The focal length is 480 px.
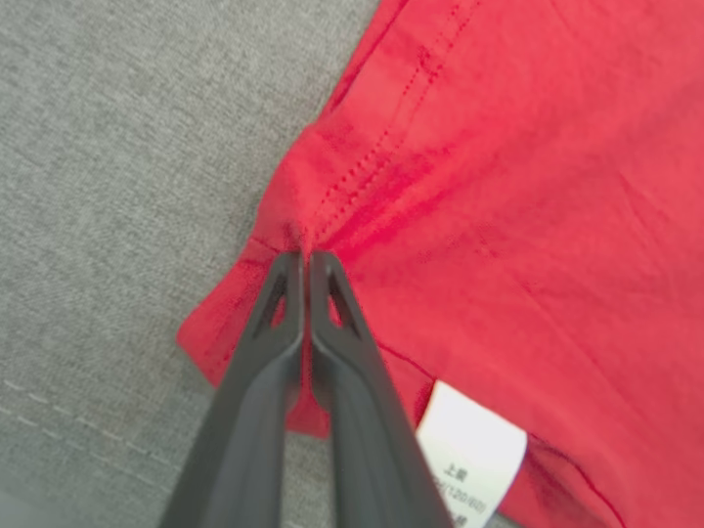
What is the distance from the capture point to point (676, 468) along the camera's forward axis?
0.162 metres

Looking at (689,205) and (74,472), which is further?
(689,205)

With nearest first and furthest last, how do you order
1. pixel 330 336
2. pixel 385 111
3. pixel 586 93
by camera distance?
pixel 330 336
pixel 385 111
pixel 586 93

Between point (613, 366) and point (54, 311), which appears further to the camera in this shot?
point (613, 366)

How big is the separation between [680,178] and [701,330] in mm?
50

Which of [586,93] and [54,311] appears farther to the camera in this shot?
[586,93]

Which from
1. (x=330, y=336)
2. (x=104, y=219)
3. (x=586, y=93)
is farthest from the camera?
(x=586, y=93)

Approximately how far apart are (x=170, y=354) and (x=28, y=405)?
34 millimetres

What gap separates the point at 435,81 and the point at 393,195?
3.5 centimetres

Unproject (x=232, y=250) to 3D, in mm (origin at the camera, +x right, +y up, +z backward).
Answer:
(-28, 3, -111)

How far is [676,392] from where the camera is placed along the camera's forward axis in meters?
0.163

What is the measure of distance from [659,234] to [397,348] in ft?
0.315

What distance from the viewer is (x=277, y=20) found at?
115mm

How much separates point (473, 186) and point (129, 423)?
4.17 inches

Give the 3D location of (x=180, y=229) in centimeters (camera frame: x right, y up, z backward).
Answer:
(-4.0, 0.8, -10.7)

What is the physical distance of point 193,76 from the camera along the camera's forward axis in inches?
4.22

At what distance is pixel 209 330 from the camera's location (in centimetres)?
10.8

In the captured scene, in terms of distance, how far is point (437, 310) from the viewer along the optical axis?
0.131 meters

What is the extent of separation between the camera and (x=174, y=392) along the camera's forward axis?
109mm

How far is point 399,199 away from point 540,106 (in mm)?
56

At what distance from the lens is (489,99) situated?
0.449ft

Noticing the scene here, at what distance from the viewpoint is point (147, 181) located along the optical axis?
0.341 feet

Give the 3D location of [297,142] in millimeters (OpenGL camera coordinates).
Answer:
(-13, 29, -114)
